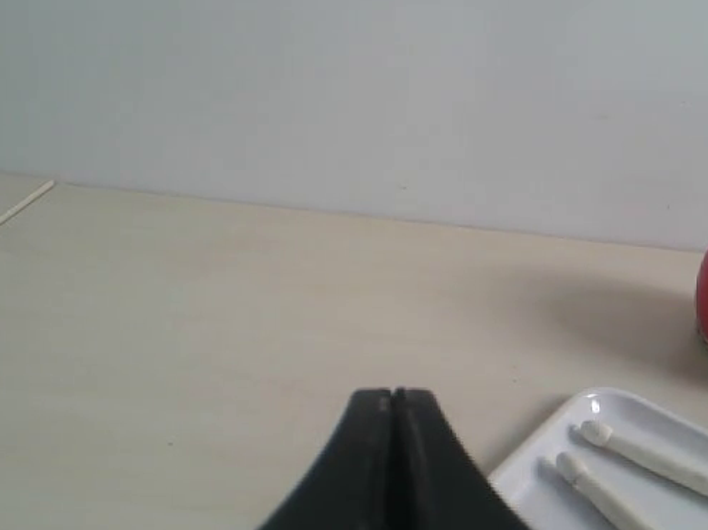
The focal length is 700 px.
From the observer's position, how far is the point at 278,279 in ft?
1.91

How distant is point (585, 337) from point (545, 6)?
11.04 inches

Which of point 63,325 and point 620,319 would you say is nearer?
point 63,325

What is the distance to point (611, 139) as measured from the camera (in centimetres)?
63.5

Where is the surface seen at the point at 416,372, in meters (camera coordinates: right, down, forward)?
(0.043, 0.073, 0.481)

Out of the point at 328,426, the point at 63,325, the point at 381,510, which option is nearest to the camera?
the point at 381,510

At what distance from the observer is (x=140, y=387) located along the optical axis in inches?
17.82

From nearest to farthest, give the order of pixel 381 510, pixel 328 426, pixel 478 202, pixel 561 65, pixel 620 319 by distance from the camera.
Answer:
pixel 381 510 < pixel 328 426 < pixel 620 319 < pixel 561 65 < pixel 478 202

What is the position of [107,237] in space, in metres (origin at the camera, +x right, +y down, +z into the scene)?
(-0.214, -0.024, 0.630)

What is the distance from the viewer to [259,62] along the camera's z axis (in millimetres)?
642

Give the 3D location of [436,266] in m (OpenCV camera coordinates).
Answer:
(0.073, 0.001, 0.618)

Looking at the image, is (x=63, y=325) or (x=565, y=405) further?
(x=63, y=325)

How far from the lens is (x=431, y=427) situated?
100 millimetres

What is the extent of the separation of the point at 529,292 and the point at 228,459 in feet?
0.98

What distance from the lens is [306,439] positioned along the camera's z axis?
0.42 meters

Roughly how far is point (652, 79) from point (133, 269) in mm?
470

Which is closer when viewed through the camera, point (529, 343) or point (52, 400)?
point (52, 400)

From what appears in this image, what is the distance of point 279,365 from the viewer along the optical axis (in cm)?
48.0

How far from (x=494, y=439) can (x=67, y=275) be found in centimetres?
35.7

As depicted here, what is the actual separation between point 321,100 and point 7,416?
0.37 meters

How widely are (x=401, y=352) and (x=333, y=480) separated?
0.42 meters

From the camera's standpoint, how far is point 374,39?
61.8 centimetres

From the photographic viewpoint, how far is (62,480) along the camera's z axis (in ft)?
1.26
